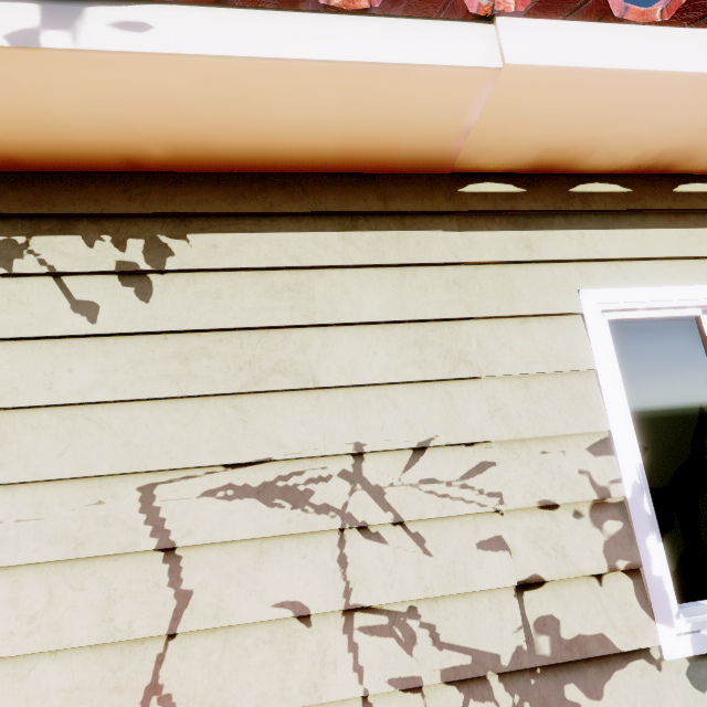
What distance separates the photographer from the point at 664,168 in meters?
1.72

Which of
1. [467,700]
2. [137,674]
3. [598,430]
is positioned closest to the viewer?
[137,674]

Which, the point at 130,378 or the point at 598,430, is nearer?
the point at 130,378

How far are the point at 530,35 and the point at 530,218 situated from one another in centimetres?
66

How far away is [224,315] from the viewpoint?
53.8 inches

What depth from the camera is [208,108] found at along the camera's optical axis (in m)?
1.23

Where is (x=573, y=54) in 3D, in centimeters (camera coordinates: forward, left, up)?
(119, -74, 101)

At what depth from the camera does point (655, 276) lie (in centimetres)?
162

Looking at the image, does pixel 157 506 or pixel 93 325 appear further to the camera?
pixel 93 325

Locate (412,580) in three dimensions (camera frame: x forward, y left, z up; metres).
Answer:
(1.22, -0.20, -0.79)

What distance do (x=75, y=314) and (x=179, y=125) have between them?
0.79m

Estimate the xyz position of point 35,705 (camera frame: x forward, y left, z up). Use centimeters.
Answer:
(105, 94, -104)

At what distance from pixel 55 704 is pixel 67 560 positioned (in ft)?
1.27

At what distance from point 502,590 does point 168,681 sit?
113 centimetres

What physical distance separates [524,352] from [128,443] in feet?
5.05

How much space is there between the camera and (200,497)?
4.00 feet

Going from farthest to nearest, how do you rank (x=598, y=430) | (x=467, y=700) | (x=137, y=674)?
(x=598, y=430) → (x=467, y=700) → (x=137, y=674)

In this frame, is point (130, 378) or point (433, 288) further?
point (433, 288)

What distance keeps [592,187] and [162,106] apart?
1865mm

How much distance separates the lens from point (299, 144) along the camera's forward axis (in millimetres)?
1405

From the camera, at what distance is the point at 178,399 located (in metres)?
1.29

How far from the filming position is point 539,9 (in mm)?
1411

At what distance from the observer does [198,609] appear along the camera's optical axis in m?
1.14
